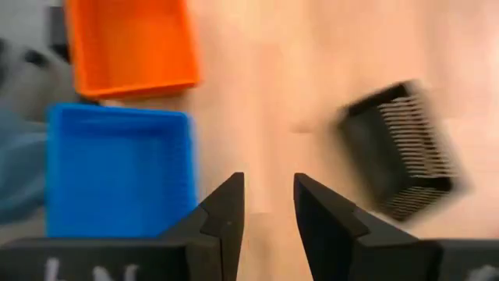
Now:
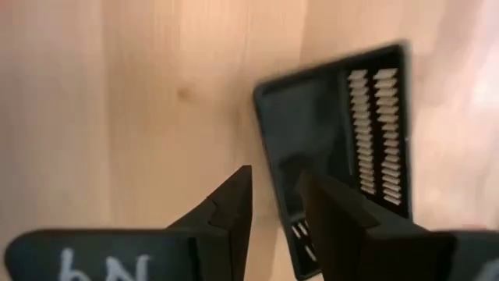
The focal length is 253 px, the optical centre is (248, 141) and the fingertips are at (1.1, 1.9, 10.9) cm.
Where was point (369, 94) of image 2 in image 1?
[397, 114]
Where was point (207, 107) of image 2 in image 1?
[310, 128]
